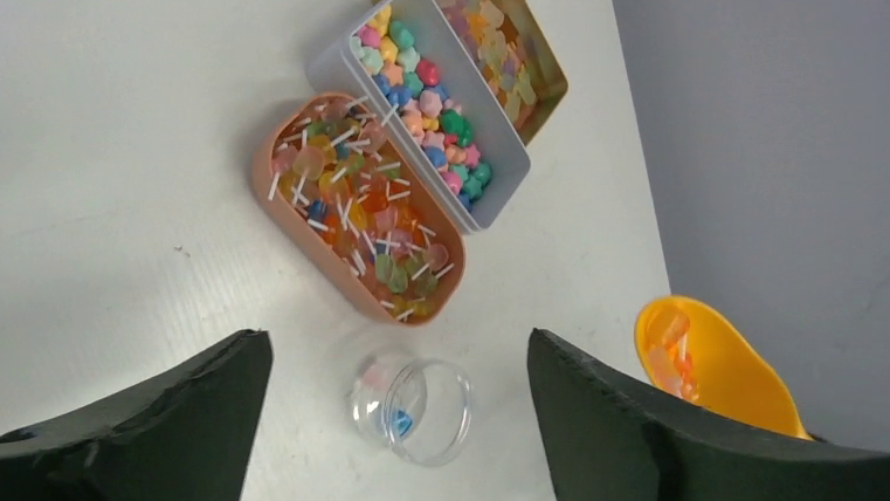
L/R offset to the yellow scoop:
0.179 m to the right
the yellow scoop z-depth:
0.262 m
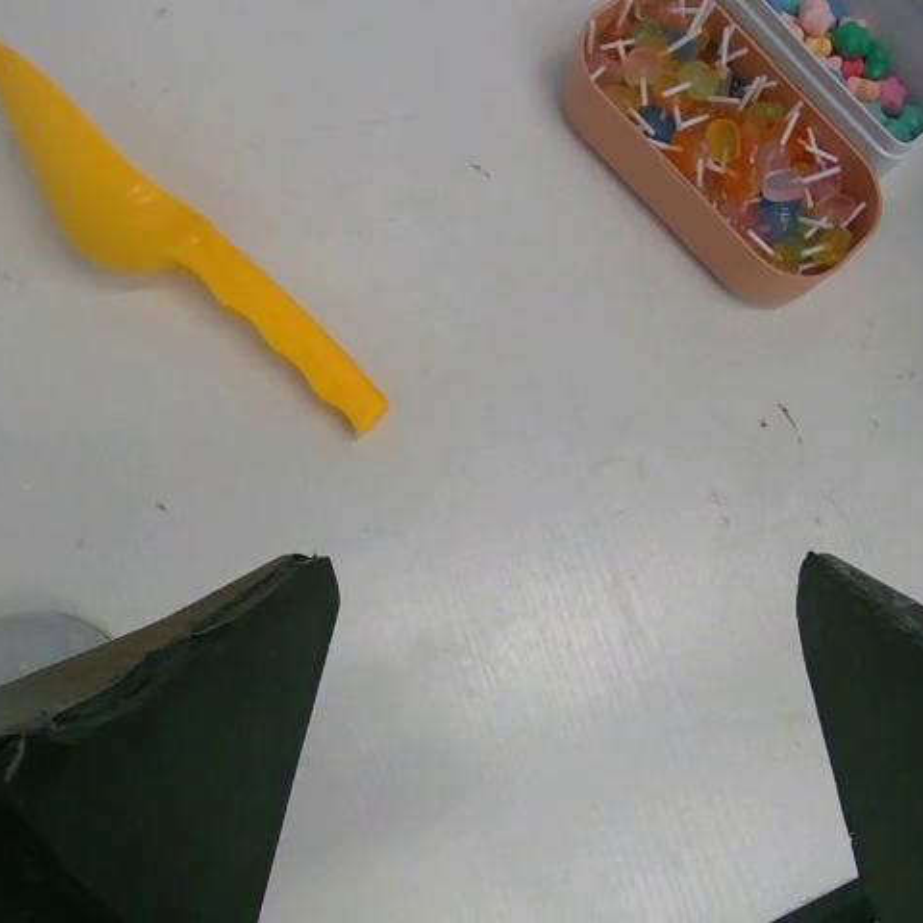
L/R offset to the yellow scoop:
0.188 m to the left
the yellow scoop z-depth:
0.354 m
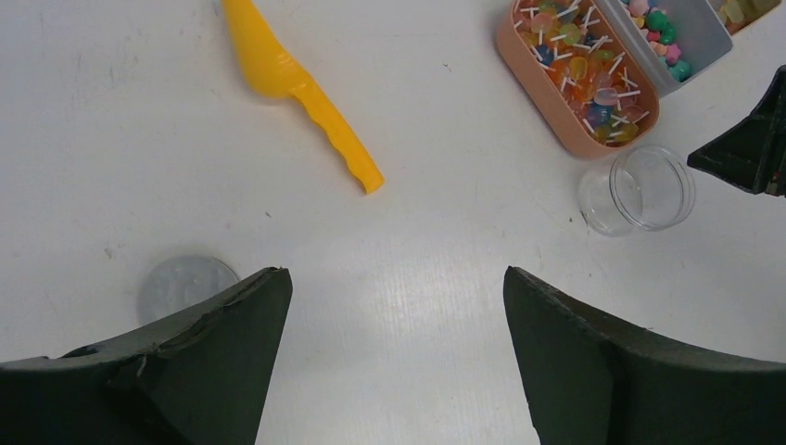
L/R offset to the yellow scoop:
0.105 m to the left
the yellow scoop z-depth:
0.345 m
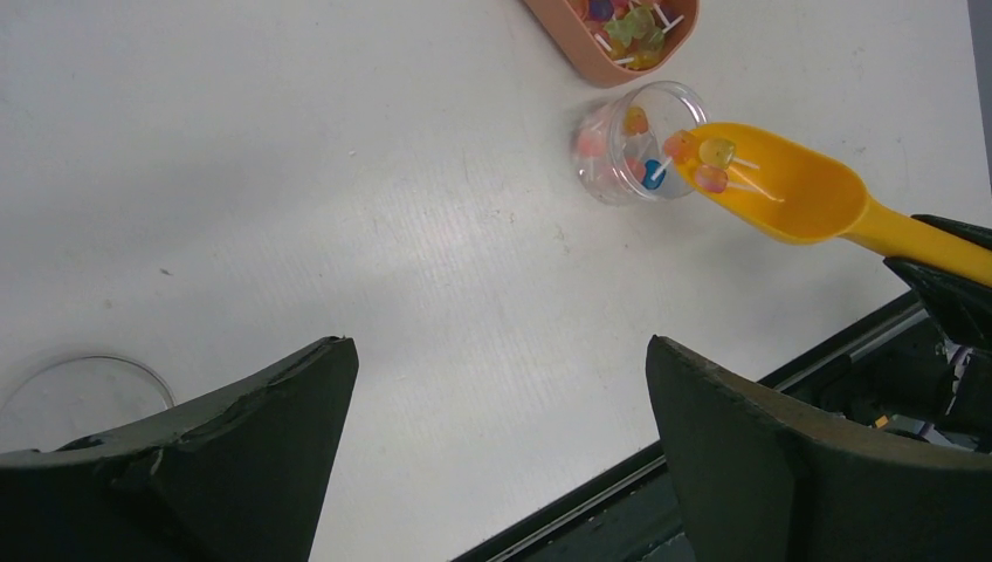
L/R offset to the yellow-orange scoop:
0.195 m to the right
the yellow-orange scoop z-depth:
0.321 m
